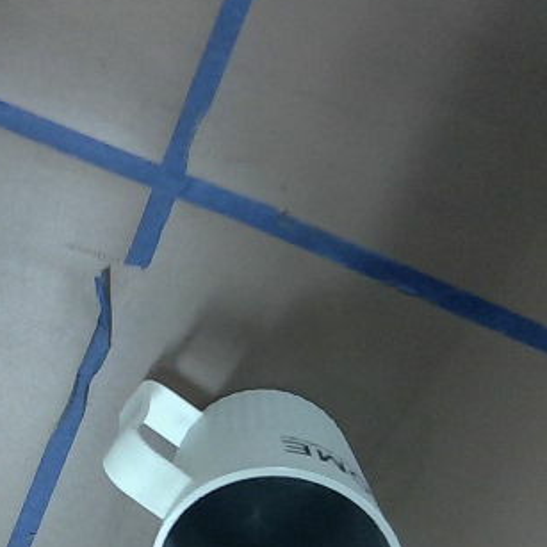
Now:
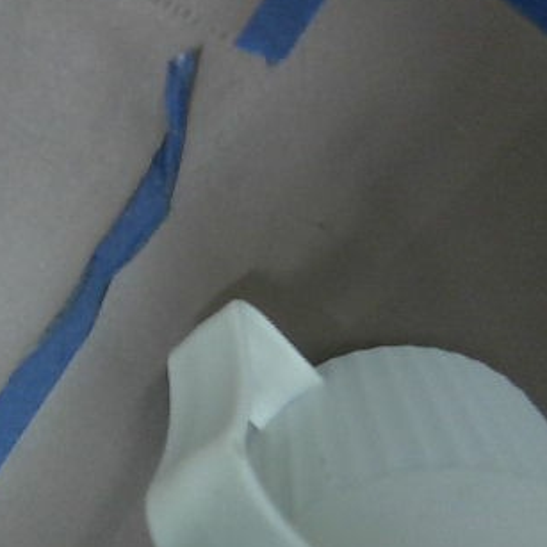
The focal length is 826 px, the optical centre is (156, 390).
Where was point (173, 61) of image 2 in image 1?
[96, 276]
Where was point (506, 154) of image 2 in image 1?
[265, 287]
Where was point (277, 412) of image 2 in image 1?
[184, 436]
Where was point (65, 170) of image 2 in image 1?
[56, 334]
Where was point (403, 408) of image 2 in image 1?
[233, 415]
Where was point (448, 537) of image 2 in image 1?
[229, 451]
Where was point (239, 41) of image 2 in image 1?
[126, 262]
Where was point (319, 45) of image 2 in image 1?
[163, 256]
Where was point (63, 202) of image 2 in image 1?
[58, 350]
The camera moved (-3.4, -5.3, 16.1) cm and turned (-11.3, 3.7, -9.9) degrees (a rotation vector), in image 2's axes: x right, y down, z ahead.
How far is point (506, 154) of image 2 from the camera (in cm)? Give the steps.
In image 1: (265, 287)
Lens distortion: small
Corrected for the turn = (265, 287) rotated by (11.3, -3.7, 9.9) degrees = (246, 134)
Disparity in x = 246 − 506 = -260 px
Pixels from centre = 246 − 156 = 90 px
Depth = (focal length × move right − pixels from centre × move ahead) / disparity = (826 × (-3.4) − 90 × 16.1) / (-260) = (-2808.4 − 1449) / (-260) = -4257.4 / (-260) = 16.4 cm
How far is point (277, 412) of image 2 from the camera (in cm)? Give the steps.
In image 1: (184, 436)
Lens distortion: small
Corrected for the turn = (184, 436) rotated by (11.3, -3.7, 9.9) degrees = (137, 273)
Disparity in x = 137 − 277 = -140 px
Pixels from centre = 137 − 156 = -19 px
Depth = (focal length × move right − pixels from centre × move ahead) / disparity = (826 × (-3.4) − (-19) × 16.1) / (-140) = (-2808.4 − (-305.9)) / (-140) = -2502.5 / (-140) = 17.9 cm
